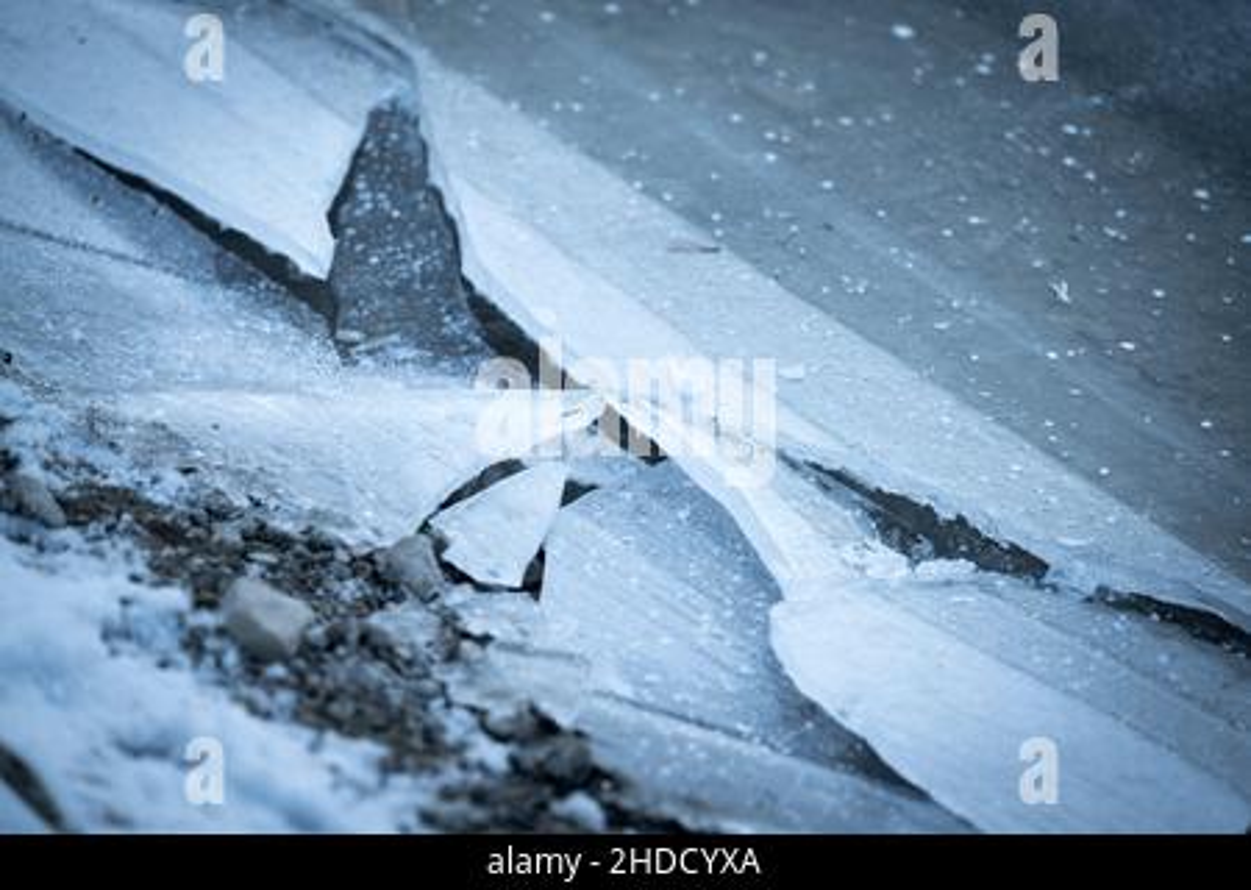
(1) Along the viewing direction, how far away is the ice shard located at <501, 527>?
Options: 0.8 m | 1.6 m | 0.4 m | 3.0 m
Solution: 1.6 m
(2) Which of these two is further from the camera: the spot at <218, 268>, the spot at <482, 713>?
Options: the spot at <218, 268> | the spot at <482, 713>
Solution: the spot at <218, 268>
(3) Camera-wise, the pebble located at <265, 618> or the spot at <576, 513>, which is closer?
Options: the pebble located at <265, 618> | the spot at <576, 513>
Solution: the pebble located at <265, 618>
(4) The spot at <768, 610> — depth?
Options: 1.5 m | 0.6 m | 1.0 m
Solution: 1.5 m
